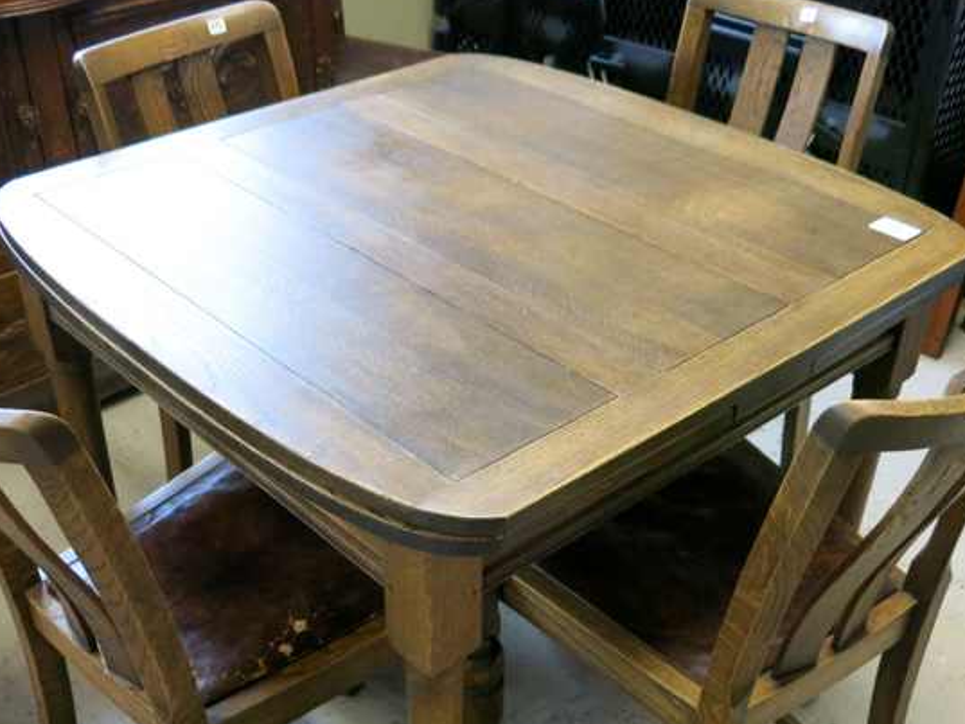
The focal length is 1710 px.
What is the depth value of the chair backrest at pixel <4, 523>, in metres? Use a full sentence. Measured from the camera, the chair backrest at pixel <4, 523> is 1.75 m away.
